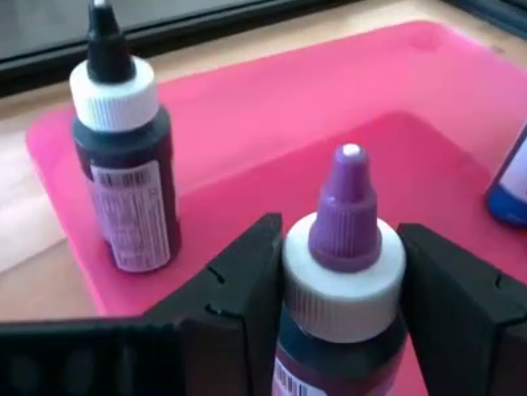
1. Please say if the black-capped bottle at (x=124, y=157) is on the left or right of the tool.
left
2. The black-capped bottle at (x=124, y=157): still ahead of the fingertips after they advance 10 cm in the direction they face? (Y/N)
N.
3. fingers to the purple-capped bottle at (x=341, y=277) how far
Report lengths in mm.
24
